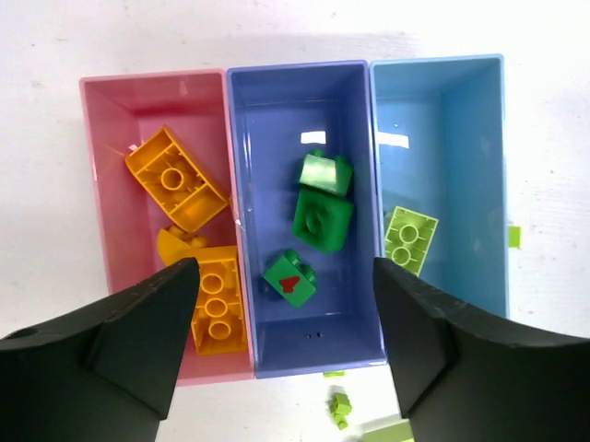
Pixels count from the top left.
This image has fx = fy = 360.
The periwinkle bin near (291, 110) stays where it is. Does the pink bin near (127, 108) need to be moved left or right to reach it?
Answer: right
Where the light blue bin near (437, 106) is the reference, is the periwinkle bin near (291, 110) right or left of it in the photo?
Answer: left
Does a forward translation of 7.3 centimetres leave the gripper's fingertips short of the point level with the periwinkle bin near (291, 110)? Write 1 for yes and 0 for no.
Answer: 1
